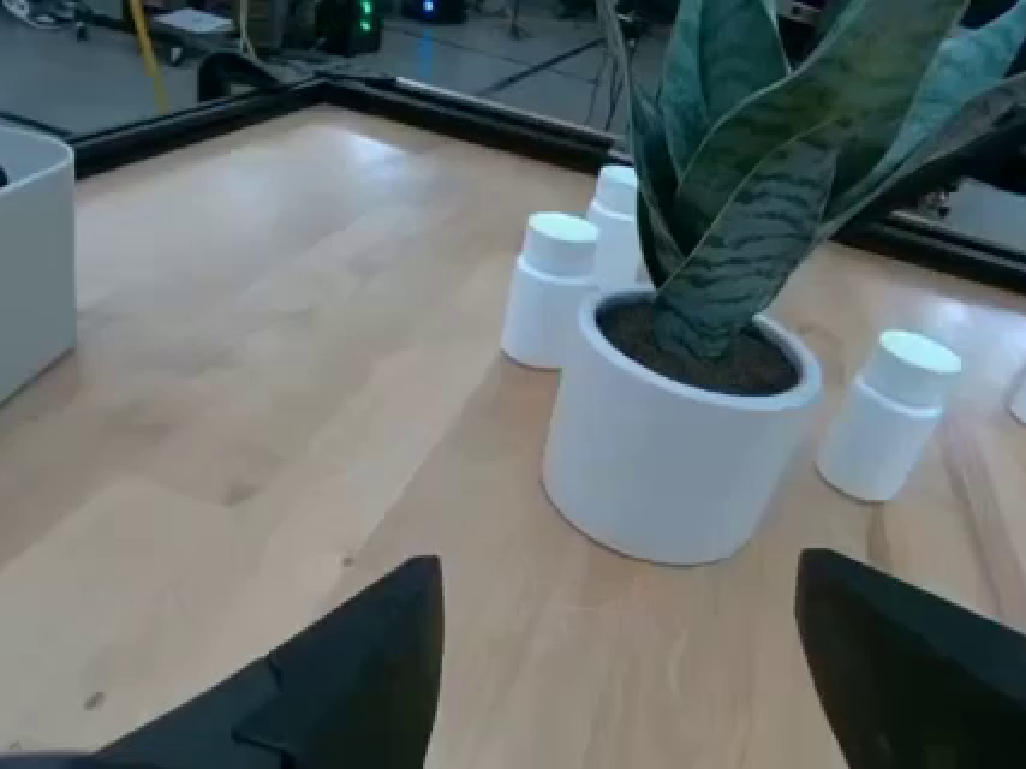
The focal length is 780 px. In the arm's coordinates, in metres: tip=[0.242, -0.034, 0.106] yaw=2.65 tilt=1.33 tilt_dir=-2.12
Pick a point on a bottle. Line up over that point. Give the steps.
Bottle: at (892, 404)
Where the gripper would land: below the image
Error right in the image ~ 0.156 m
Error up in the image ~ 0.203 m
Image right, in the arm's axes = (cos(yaw), sin(yaw)) = (cos(2.65), sin(2.65)) = (-0.882, 0.472)
Image up, in the arm's axes = (-sin(yaw), cos(yaw)) = (-0.472, -0.882)
Move = error right * image right + error up * image up = 0.156 * (-0.882, 0.472) + 0.203 * (-0.472, -0.882) = (-0.233, -0.105) m
New position = tip + move = (0.242, -0.034) + (-0.233, -0.105) = (0.009, -0.139) m
Length of the move = sqrt((-0.233)**2 + (-0.105)**2) = 0.256 m
Lined up already (within 0.02 m)? 0.256 >= 0.02, so no
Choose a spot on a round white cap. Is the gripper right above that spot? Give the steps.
Round white cap: at (563, 236)
Where the gripper would land: below the image
Error right in the image ~ 0.008 m
Error up in the image ~ 0.272 m
Image right, in the arm's axes = (cos(yaw), sin(yaw)) = (cos(2.65), sin(2.65)) = (-0.882, 0.472)
Image up, in the arm's axes = (-sin(yaw), cos(yaw)) = (-0.472, -0.882)
Move = error right * image right + error up * image up = 0.008 * (-0.882, 0.472) + 0.272 * (-0.472, -0.882) = (-0.135, -0.236) m
New position = tip + move = (0.242, -0.034) + (-0.135, -0.236) = (0.107, -0.270) m
Length of the move = sqrt((-0.135)**2 + (-0.236)**2) = 0.272 m
Lined up (within 0.02 m)? 0.272 >= 0.02, so no
